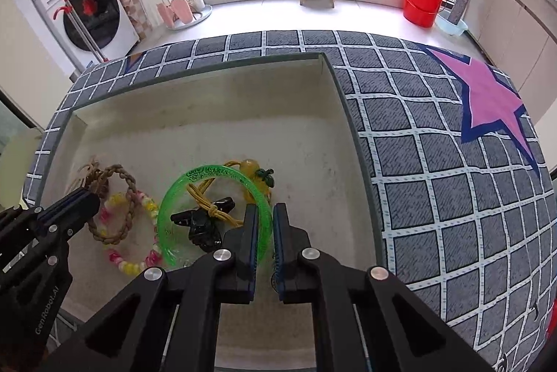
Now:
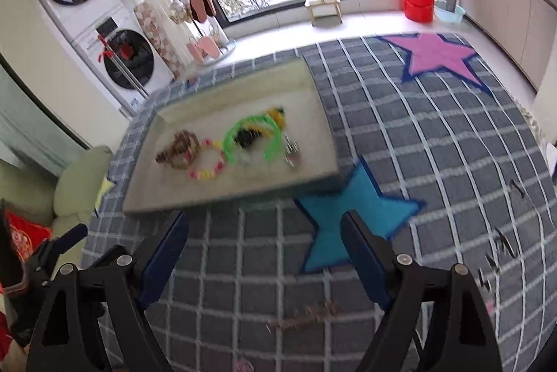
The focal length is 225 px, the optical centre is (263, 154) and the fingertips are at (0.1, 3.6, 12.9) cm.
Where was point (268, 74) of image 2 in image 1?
[255, 75]
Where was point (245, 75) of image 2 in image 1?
[211, 69]
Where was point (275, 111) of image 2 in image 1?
[256, 172]
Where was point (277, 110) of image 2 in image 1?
[260, 171]
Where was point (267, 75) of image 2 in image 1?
[253, 76]
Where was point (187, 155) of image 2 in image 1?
[102, 214]
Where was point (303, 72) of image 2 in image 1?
[319, 82]
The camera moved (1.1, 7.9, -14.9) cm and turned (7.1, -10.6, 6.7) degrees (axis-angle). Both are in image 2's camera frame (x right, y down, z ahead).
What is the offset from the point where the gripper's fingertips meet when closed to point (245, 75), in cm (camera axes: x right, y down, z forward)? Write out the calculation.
Same point in image 1: (211, 69)
Lens distortion: small
Corrected for the turn = (211, 69) rotated by (-7.1, 10.6, -6.7) degrees = (247, 105)
Parallax in y = 105 − 75 = 30 px
Pixels from centre = 105 − 154 = -49 px
Depth = (focal length × move down − pixels from centre × move ahead) / parallax = (225 × 7.9 − (-49) × (-14.9)) / 30 = (1777.5 − 730.1) / 30 = 1047.4 / 30 = 34.9 cm
Right of the camera ≈ -3.0 cm
Down from the camera ≈ -12.8 cm
Offset = (right, down, depth) − fingertips = (-3.0, -12.8, 34.9) − (0.1, 3.6, 12.9) = (-3.1, -16.4, 22.0) cm
Between the fingers? no
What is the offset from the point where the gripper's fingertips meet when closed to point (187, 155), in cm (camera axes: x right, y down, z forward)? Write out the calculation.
Same point in image 1: (102, 214)
Lens distortion: too large to triangulate
Depth by eye ≈ 31.1 cm
Right of the camera ≈ -10.9 cm
Down from the camera ≈ 0.1 cm
Offset = (right, down, depth) − fingertips = (-10.9, 0.1, 31.1) − (0.1, 3.6, 12.9) = (-11.0, -3.5, 18.2) cm
Between the fingers? no
